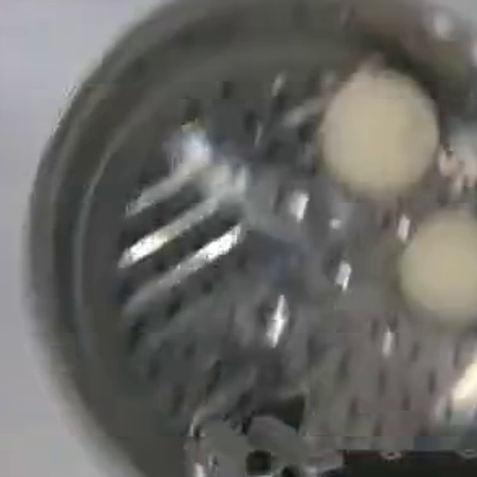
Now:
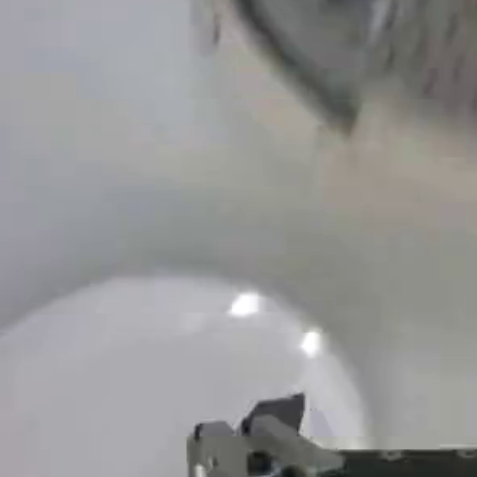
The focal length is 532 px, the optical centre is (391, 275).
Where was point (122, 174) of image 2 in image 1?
out of view
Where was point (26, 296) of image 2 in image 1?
out of view
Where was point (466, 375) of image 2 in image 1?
out of view
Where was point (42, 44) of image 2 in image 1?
out of view
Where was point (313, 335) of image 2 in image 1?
out of view
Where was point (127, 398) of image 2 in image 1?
out of view
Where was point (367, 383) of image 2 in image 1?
out of view
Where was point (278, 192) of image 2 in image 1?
hidden
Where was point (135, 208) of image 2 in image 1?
out of view
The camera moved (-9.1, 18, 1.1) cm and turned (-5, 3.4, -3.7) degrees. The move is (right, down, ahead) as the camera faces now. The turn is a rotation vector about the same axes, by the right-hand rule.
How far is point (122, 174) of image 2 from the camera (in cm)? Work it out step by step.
Match in image 1: out of view, so can't triangulate
Depth: about 38.2 cm
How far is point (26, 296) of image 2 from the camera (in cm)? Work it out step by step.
Match in image 1: out of view, so can't triangulate
Depth: about 35.7 cm
